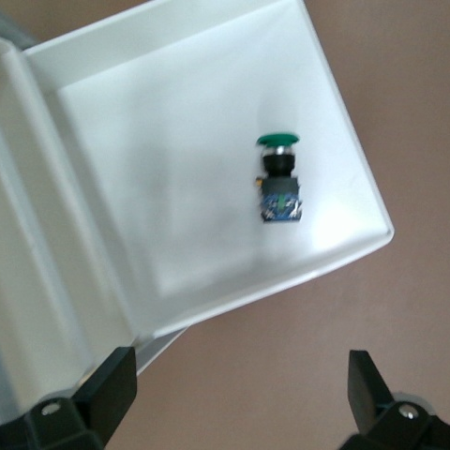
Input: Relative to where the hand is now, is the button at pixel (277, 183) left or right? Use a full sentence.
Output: To center on the button at pixel (277, 183), the arm must translate right.
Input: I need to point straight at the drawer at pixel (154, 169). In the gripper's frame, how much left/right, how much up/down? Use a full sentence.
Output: Aligning the claw with the drawer at pixel (154, 169) in the gripper's frame takes 9.8 centimetres left and 9.3 centimetres up.
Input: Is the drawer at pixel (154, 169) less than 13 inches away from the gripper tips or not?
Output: Yes
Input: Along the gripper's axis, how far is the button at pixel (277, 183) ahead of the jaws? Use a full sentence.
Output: The forward offset of the button at pixel (277, 183) from the gripper's fingertips along the gripper's axis is 16.4 centimetres.
